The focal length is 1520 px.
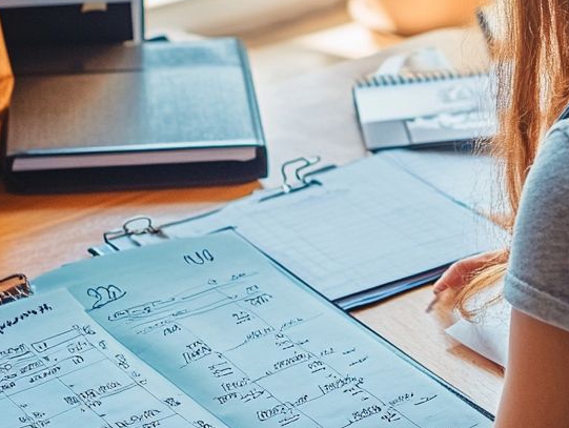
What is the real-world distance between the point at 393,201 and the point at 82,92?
1.00 feet

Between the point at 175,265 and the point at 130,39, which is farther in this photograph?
the point at 130,39

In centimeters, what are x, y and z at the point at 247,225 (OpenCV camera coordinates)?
(-3, 1, 118)

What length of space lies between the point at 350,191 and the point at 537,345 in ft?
1.44

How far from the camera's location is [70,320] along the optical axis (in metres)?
1.05

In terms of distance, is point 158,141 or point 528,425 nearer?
point 528,425

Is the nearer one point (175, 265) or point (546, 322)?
point (546, 322)

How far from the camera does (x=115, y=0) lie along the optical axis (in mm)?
1392

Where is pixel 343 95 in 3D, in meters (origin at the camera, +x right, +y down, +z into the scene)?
(0.06, -0.11, 1.43)

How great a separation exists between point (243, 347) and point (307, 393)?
69mm

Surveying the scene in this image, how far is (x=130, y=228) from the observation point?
1189mm

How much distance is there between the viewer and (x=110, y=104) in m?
1.32

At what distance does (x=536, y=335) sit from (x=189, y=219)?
45 centimetres

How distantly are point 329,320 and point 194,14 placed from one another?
1.00 meters

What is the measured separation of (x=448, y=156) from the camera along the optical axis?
1.30 m

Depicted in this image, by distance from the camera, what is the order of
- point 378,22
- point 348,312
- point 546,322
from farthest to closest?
1. point 378,22
2. point 348,312
3. point 546,322

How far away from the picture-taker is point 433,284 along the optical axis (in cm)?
110

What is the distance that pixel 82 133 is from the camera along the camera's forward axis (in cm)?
127

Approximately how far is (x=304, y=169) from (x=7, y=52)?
30 cm

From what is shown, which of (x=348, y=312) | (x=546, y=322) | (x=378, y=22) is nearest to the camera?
(x=546, y=322)

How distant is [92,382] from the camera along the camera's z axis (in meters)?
0.98

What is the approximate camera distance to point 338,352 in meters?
1.01

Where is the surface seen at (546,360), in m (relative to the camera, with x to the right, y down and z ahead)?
(0.14, 0.08, 0.81)
